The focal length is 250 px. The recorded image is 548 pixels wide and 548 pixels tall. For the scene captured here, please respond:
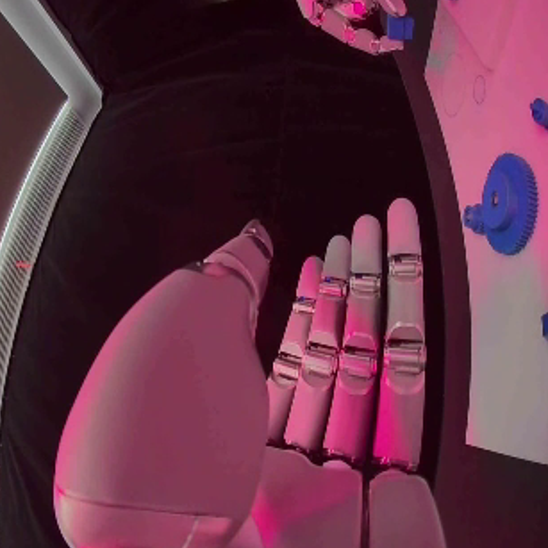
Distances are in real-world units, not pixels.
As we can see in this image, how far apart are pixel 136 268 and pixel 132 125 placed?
2.453ft

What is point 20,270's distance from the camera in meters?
0.747

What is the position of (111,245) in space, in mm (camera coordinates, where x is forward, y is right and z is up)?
(761, -590, 97)

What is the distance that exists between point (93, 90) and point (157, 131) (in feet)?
3.303

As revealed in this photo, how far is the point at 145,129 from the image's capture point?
38.85 inches

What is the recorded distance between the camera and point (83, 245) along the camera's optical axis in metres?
0.798

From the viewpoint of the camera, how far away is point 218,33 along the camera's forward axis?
1077 millimetres

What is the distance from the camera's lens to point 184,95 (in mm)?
1011

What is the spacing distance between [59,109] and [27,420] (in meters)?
1.476

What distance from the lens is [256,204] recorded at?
69.6 cm

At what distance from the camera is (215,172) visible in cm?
77.7

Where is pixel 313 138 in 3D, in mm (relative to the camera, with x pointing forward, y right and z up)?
(745, 133, 348)

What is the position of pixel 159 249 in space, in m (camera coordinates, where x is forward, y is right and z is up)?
(0.710, -0.358, 0.069)

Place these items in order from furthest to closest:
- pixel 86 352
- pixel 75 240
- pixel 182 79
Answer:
pixel 182 79, pixel 75 240, pixel 86 352

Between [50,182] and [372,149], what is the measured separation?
1.545 meters

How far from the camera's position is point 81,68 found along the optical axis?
118.0 centimetres

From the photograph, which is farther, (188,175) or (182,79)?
(182,79)

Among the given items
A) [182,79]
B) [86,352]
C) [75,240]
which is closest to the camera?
[86,352]

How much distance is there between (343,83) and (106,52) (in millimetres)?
1552

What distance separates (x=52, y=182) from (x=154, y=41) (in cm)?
91.0

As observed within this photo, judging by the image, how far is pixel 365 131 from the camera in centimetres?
71.4

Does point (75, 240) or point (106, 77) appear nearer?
point (75, 240)
